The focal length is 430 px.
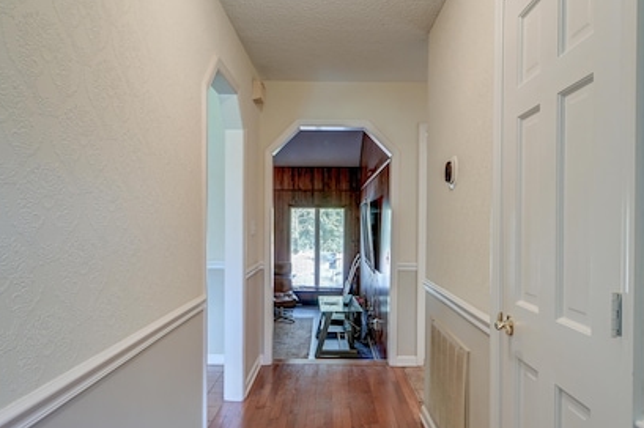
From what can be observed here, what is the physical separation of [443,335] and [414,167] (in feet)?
6.13

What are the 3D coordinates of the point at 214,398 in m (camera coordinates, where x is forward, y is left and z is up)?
(3.11, 0.78, -1.35)

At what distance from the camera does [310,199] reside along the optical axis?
27.2ft

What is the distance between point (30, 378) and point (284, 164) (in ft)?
24.4

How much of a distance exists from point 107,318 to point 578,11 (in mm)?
1489

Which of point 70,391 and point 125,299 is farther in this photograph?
point 125,299

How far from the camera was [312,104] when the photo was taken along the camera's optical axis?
150 inches

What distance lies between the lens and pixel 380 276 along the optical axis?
4.44m

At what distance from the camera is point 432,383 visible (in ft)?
8.26

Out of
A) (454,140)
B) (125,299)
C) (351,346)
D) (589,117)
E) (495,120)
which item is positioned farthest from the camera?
(351,346)

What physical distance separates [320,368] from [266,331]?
58 centimetres

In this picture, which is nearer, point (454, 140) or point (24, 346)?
point (24, 346)

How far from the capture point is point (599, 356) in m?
0.97

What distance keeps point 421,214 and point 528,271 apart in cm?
248

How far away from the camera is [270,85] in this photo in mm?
3827

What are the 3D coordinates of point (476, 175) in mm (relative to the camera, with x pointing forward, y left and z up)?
(1848, -665, 164)

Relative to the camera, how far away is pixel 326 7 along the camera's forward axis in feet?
8.19

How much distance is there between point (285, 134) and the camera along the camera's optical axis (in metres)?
3.80

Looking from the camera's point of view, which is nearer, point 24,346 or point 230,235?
point 24,346

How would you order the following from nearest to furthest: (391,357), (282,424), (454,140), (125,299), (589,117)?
(589,117), (125,299), (454,140), (282,424), (391,357)

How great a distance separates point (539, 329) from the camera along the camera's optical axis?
1274mm

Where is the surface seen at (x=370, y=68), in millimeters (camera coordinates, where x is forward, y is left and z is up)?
(3442, -389, 1150)

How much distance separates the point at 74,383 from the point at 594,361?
4.03 feet
